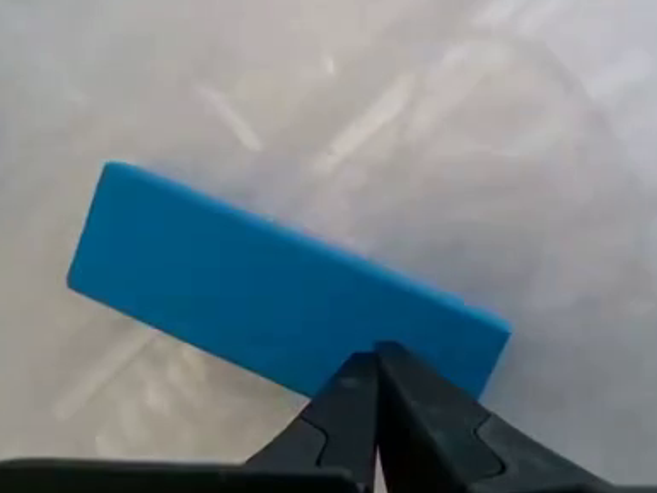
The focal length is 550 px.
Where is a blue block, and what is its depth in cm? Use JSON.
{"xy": [238, 285], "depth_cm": 11.5}
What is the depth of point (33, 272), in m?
0.14
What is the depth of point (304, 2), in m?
0.12
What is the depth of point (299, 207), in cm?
12.4
